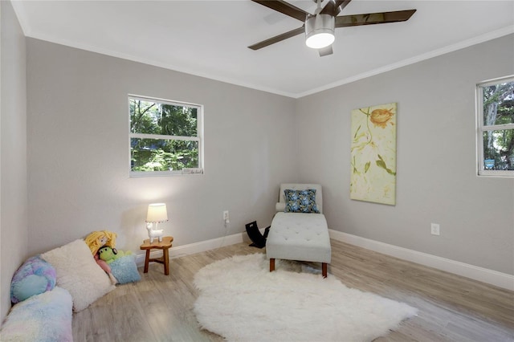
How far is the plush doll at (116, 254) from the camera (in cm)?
243.2
